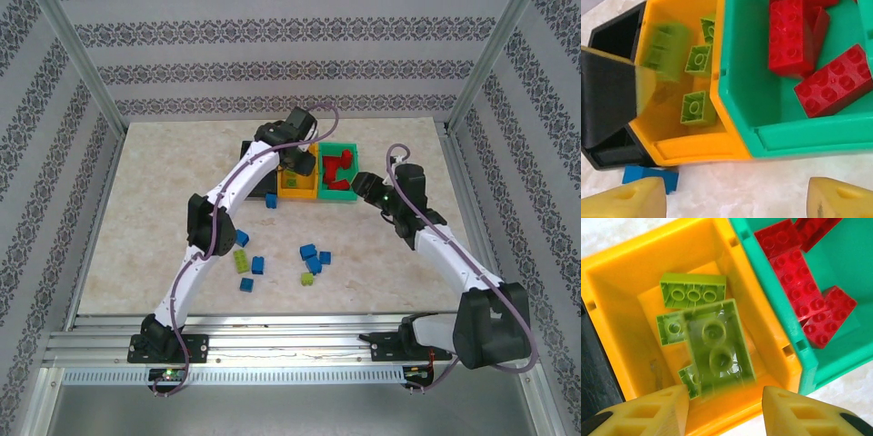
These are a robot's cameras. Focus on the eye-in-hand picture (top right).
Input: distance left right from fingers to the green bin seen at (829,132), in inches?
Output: I need to move sideways to line up with the green bin seen at (829,132), and the move is 2.5 inches right.
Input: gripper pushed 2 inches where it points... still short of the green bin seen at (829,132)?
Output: Yes.
